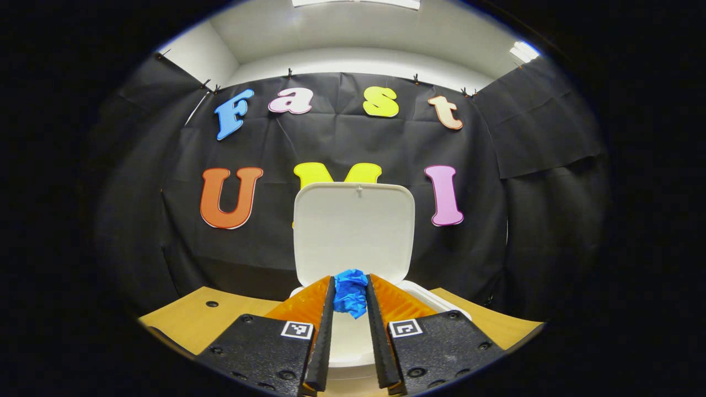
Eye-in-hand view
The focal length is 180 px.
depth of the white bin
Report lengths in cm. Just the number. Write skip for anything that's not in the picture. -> 15.8
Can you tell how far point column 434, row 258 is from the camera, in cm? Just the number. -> 65.2
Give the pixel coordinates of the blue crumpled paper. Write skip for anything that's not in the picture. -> column 349, row 291
